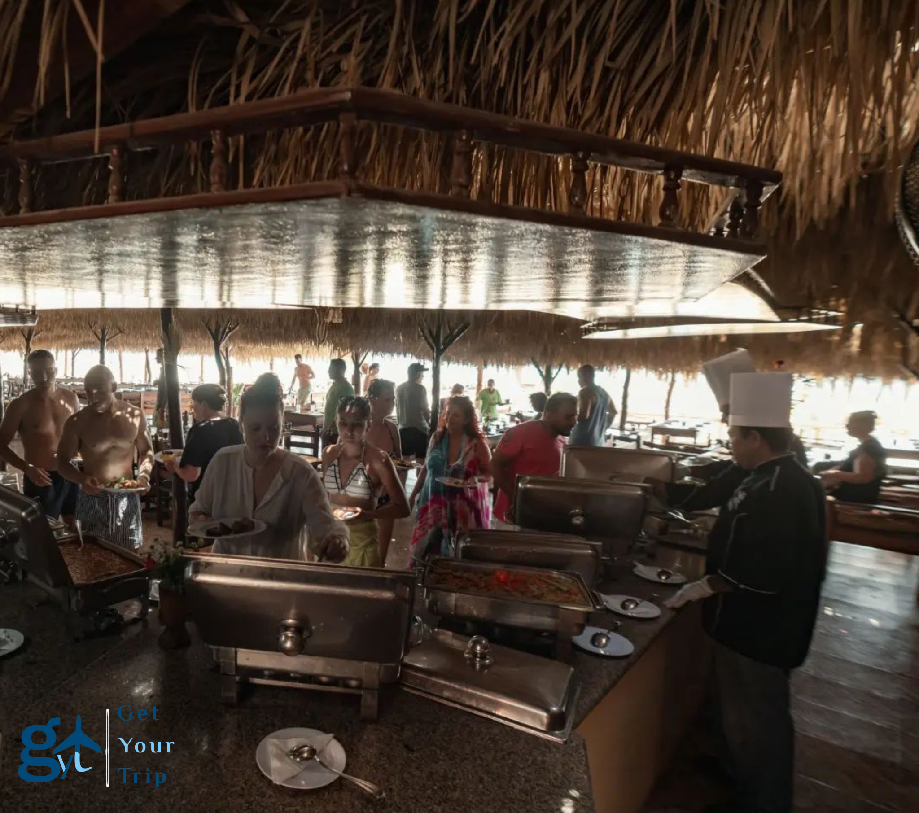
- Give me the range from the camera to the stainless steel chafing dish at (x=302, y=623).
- Roughly 53.8 in from the viewpoint.
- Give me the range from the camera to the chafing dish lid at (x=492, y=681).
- Roughly 62.1 in from the viewpoint.
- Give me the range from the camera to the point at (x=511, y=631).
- Roughly 71.2 in from the viewpoint.
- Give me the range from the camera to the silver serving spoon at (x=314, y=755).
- Roughly 52.7 in from the viewpoint.
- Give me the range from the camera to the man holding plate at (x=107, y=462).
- Roughly 142.2 in from the viewpoint.
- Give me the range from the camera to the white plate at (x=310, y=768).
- Roughly 52.0 in from the viewpoint.
